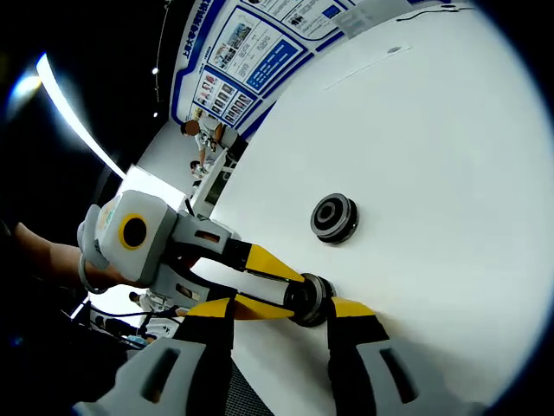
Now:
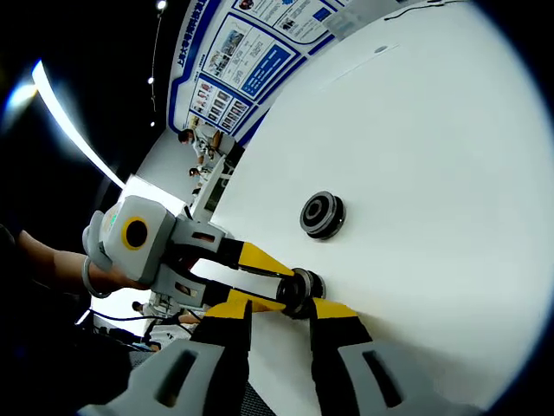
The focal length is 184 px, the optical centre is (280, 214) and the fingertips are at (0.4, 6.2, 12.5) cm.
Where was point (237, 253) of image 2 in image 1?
[244, 256]
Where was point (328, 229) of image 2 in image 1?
[341, 234]
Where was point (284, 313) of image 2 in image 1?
[292, 320]
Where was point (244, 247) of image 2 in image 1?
[252, 249]
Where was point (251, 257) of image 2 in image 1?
[259, 261]
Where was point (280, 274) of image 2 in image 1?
[290, 279]
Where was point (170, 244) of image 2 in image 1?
[171, 242]
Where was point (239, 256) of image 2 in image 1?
[246, 260]
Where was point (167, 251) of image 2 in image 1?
[167, 249]
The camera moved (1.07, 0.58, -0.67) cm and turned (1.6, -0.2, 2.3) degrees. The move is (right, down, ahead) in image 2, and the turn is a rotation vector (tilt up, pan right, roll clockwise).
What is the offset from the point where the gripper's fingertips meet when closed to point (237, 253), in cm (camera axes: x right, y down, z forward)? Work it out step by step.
Same point in image 1: (244, 256)
Lens distortion: too large to triangulate
Depth ≈ 14.6 cm
Right of the camera = (x − centre x) × depth ÷ focal length = (237 − 280) × 14.6 ÷ 184 = -3.4 cm
Down from the camera = (y − centre y) × depth ÷ focal length = (253 − 214) × 14.6 ÷ 184 = 3.1 cm
Offset = (right, down, depth) − fingertips = (-3.4, 3.1, 14.6) − (0.4, 6.2, 12.5) = (-3.8, -3.1, 2.1) cm
Between the fingers? no
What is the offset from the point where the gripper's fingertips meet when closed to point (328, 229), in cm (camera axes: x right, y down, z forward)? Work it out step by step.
Same point in image 1: (341, 234)
Lens distortion: small
Without the rotation = (341, 234) rotated by (-1.6, 0.2, -2.3) degrees = (343, 237)
Disparity in x = 343 − 328 = 15 px
Pixels from centre = 343 − 280 = 63 px
Depth = (focal length × move right − pixels from centre × move ahead) ÷ disparity = (184 × 1.07 − 63 × (-0.67)) ÷ 15 = (196.88 − (-42.21)) ÷ 15 = 239.09 ÷ 15 = 15.9 cm
Right of the camera ≈ 4.3 cm
Down from the camera ≈ 1.3 cm
Offset = (right, down, depth) − fingertips = (4.3, 1.3, 15.9) − (0.4, 6.2, 12.5) = (3.9, -4.9, 3.4) cm
Between the fingers? no
